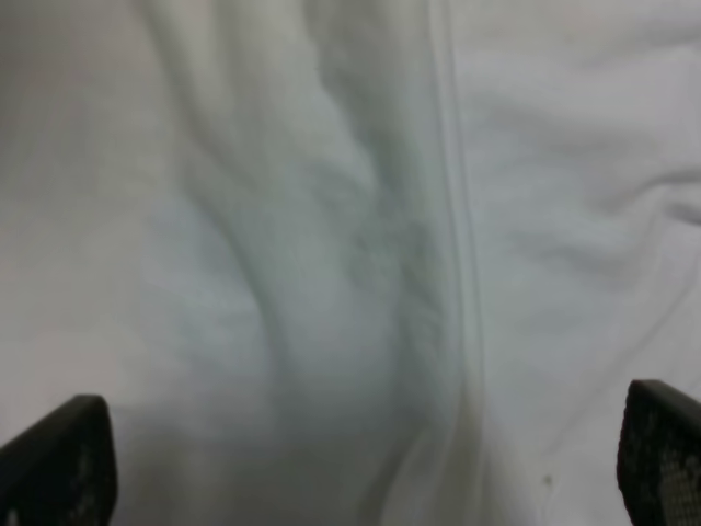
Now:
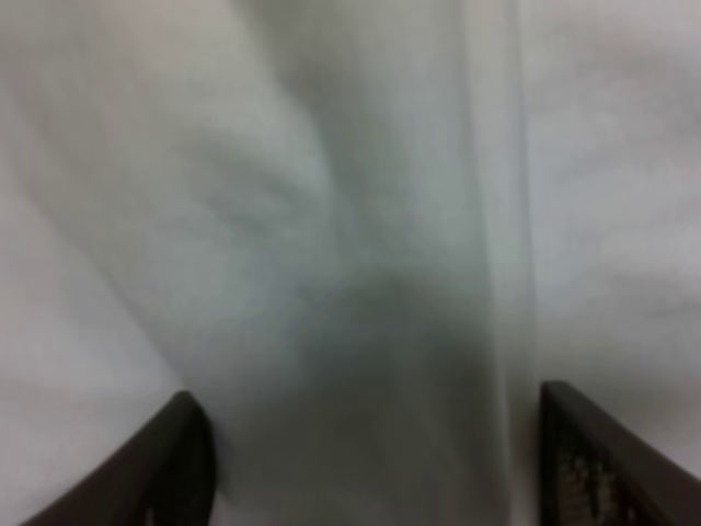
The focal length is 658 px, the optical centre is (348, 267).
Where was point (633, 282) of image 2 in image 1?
[531, 233]
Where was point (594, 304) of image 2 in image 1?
[511, 246]
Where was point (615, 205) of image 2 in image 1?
[519, 191]
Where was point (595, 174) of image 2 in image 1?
[509, 174]
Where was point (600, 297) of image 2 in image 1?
[514, 242]
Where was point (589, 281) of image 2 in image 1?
[508, 233]
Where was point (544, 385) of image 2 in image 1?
on the gripper
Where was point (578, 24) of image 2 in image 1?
[498, 97]
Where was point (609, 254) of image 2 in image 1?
[518, 218]
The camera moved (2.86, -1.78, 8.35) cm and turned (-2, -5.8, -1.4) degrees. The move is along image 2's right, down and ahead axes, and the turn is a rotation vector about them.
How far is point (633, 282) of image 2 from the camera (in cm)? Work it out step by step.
Match in image 1: (531, 233)
Lens distortion: small
Corrected for the turn = (531, 233) rotated by (2, 5.8, 1.4) degrees = (607, 214)
Parallax in y = 214 - 282 = -68 px
Pixels from centre = 214 - 267 = -53 px
Depth = (focal length · move down - pixels from centre · move ahead) / parallax = (658 · (-1.78) - (-53) · 8.35) / (-68) = (-1171.24 - (-442.55)) / (-68) = -728.69 / (-68) = 10.7 cm
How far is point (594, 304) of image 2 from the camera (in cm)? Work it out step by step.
Match in image 1: (511, 246)
Lens distortion: small
Corrected for the turn = (511, 246) rotated by (2, 5.8, 1.4) degrees = (585, 227)
Parallax in y = 227 - 304 = -77 px
Pixels from centre = 227 - 267 = -40 px
Depth = (focal length · move down - pixels from centre · move ahead) / parallax = (658 · (-1.78) - (-40) · 8.35) / (-77) = (-1171.24 - (-334)) / (-77) = -837.24 / (-77) = 10.9 cm
